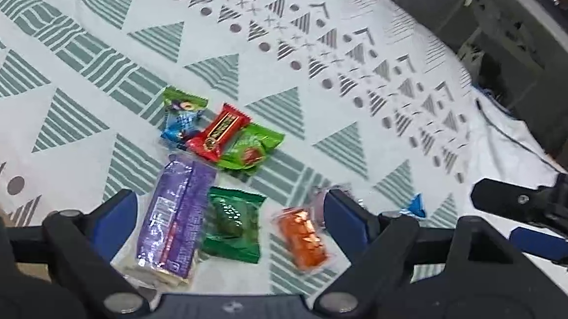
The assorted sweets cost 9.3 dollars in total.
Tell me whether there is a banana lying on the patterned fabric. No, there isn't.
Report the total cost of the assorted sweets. 9.3 dollars
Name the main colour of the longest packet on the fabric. Purple
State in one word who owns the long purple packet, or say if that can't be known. Unknown
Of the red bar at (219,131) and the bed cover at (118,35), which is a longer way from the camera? the bed cover
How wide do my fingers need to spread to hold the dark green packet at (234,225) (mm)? 42 millimetres
